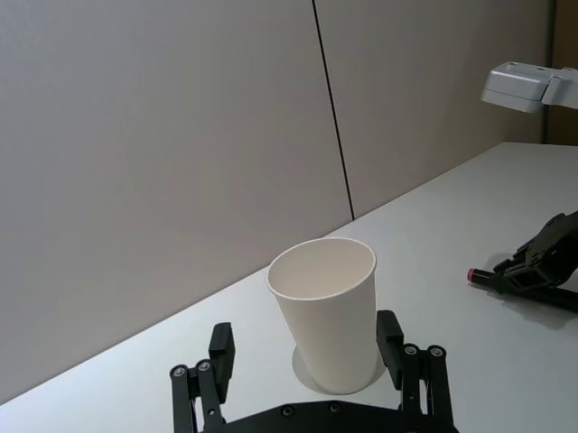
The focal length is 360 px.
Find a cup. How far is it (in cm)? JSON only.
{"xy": [325, 325], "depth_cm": 25.1}
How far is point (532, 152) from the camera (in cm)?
67.9
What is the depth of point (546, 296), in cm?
32.8
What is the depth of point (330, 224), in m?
0.567
